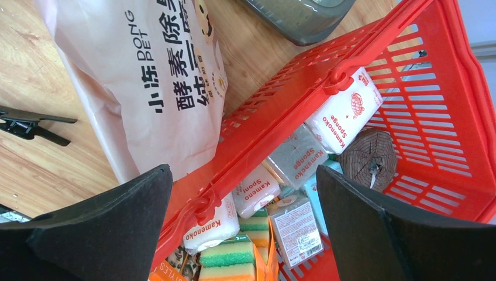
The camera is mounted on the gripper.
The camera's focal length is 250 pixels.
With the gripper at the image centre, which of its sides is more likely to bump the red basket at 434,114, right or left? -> right
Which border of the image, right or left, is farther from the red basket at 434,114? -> left
